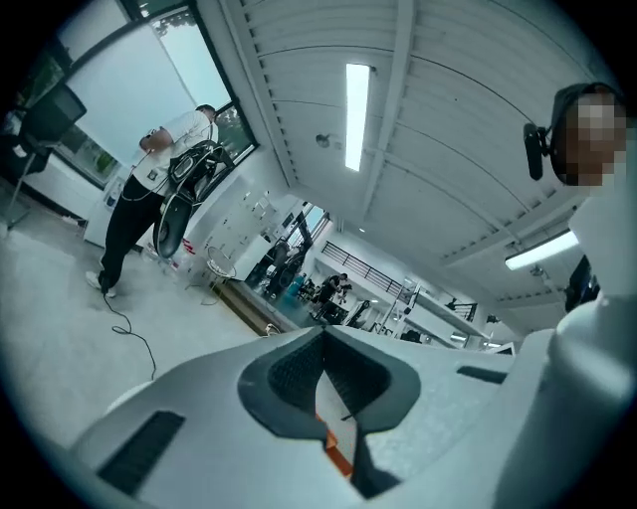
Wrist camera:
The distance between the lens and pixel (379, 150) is 149.4 centimeters.
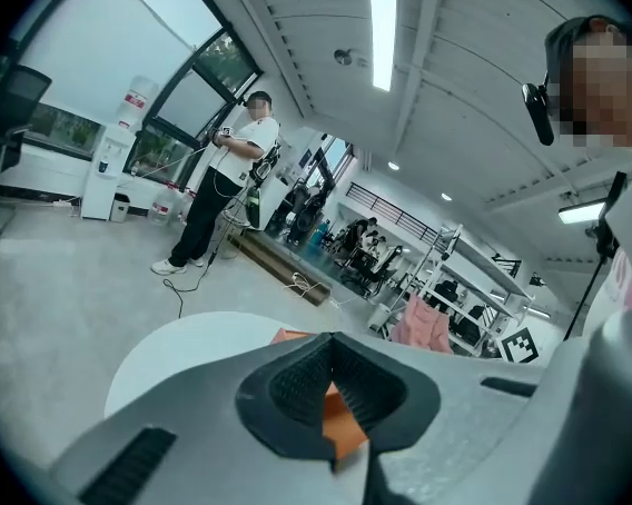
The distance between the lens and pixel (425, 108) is 146.1 centimeters.
